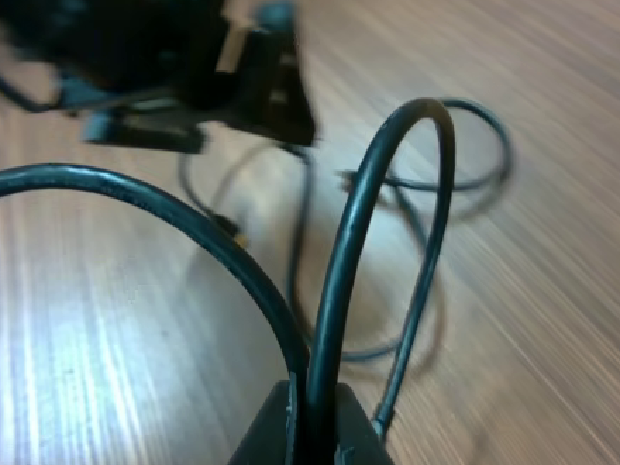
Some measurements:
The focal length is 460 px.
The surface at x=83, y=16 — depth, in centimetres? 18 centimetres.
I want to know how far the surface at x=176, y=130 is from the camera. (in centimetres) 30 centimetres.
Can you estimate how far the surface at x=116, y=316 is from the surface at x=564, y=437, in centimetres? 31 centimetres.
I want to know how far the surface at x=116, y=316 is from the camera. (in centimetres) 35 centimetres.
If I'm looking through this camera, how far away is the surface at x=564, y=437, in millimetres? 247 millimetres.
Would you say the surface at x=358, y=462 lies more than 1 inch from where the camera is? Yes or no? Yes.
